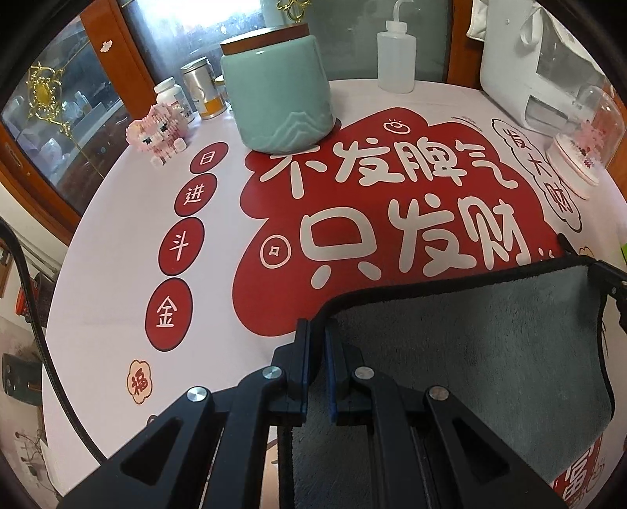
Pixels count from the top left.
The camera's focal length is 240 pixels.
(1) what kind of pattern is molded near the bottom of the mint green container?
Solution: raised mountain-like shapes
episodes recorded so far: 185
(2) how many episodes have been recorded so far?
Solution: 185 episodes
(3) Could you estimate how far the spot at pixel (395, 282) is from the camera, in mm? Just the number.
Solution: 162
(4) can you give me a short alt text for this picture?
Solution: A black gripper reaches over a white table with red and white chinese lettering and a dark grey mat.
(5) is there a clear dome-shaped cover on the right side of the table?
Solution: yes, with a pinkish base
